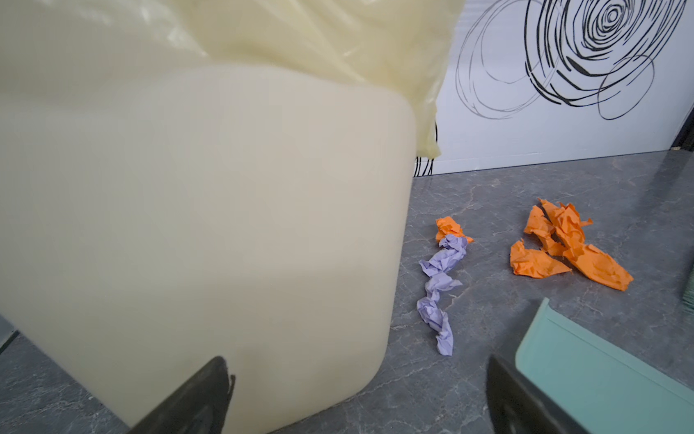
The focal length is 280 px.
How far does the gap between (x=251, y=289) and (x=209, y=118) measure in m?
0.064

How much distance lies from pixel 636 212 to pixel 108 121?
58.6 centimetres

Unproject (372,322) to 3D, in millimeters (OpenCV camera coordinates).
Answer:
(16, 60, 167)

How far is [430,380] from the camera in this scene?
217 millimetres

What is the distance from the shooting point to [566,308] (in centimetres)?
26.3

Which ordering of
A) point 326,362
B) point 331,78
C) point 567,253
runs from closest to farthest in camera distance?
point 331,78
point 326,362
point 567,253

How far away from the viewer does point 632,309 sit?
25.8 cm

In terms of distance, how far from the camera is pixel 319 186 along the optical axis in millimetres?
100

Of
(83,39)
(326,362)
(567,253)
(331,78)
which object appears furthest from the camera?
(567,253)

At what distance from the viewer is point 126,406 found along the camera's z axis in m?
0.139

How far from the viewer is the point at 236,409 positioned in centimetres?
16.0

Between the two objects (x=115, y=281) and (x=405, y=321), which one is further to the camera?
(x=405, y=321)

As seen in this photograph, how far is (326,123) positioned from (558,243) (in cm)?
35.4

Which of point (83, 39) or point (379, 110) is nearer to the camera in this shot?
point (83, 39)

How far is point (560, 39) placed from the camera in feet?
1.557

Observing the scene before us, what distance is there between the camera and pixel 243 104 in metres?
0.076

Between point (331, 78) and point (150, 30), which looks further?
point (331, 78)

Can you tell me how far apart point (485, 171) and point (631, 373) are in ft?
1.201

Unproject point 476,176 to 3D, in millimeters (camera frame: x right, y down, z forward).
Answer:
(242, -70, 500)

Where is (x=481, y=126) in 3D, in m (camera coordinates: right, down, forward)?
(0.268, -0.168, 0.532)

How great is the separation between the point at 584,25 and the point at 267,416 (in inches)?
27.84

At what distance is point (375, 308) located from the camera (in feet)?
0.529
